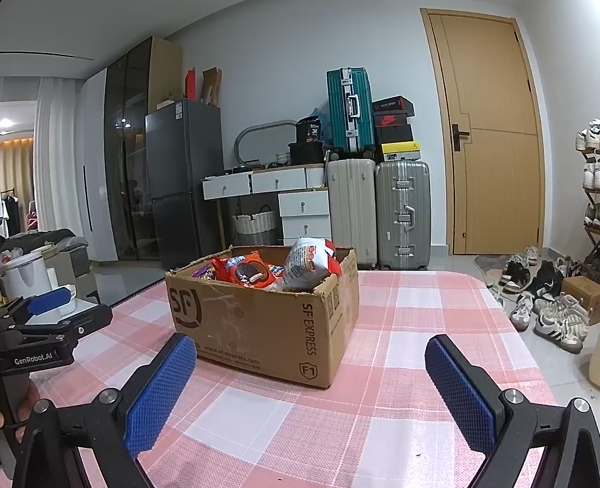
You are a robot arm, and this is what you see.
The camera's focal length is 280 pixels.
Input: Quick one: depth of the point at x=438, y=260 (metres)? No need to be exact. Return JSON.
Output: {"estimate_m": 2.0}
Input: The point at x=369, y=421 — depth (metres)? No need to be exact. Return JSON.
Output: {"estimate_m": 0.2}
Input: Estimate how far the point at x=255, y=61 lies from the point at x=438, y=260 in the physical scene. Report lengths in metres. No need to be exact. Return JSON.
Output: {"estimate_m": 2.4}
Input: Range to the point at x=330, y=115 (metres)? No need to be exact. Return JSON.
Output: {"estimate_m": 1.8}
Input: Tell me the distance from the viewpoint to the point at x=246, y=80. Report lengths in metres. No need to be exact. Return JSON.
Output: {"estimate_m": 2.3}
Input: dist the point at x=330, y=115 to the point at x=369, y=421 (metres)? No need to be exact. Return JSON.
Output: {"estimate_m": 1.9}
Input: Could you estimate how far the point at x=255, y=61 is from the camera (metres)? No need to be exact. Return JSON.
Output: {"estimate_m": 2.3}
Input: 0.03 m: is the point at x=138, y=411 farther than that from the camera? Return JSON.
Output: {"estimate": true}
